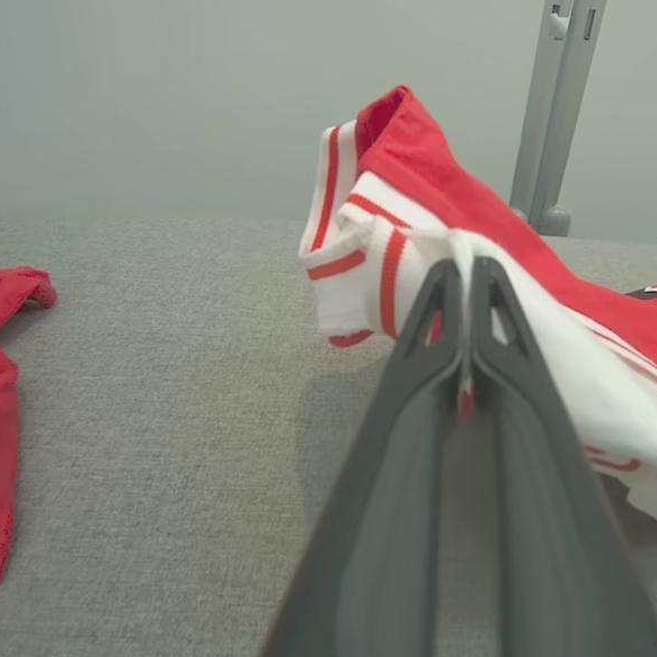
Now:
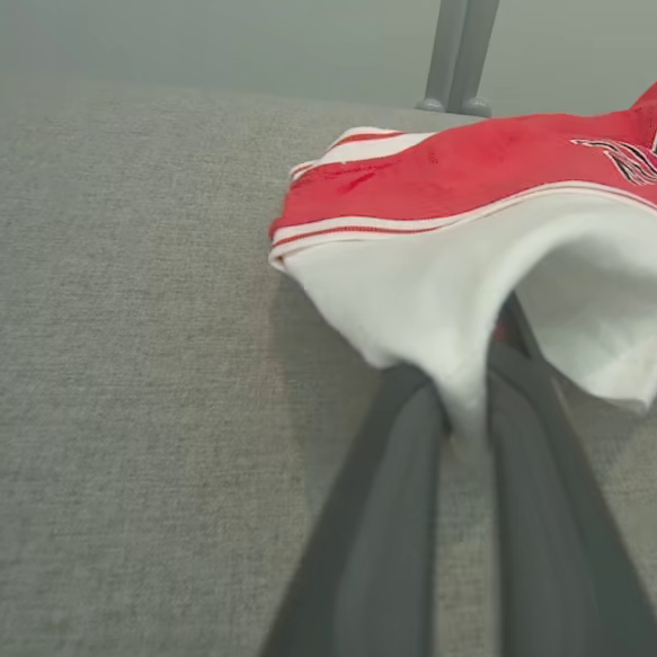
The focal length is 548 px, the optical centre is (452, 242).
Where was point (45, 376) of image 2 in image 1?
[238, 495]
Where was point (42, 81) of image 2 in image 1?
[204, 225]
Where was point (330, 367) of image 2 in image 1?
[460, 493]
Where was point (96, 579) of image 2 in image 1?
out of view
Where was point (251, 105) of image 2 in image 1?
hidden
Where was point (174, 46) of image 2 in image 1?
[290, 173]
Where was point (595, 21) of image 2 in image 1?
out of view
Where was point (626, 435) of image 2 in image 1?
out of view
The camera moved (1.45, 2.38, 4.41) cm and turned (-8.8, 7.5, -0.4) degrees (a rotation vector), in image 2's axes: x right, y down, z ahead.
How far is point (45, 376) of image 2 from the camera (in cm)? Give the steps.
Same point in image 1: (238, 495)
Lens distortion: too large to triangulate
Depth ≈ 16.3 cm
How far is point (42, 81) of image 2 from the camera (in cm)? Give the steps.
Same point in image 1: (204, 225)
Lens distortion: too large to triangulate
Depth ≈ 31.3 cm
